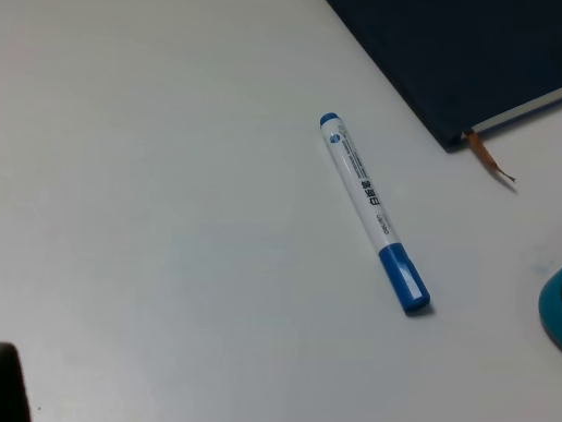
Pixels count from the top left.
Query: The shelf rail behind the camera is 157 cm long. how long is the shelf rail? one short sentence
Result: The shelf rail is 157 cm long.
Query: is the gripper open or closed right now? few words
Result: Can't tell from this view
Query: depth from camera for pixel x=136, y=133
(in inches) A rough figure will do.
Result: It's about 17 inches away.
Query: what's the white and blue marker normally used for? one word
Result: Writing
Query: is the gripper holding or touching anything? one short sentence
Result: No held object is visible, and the dark shape at the lower left edge isn't touching the marker or the book.
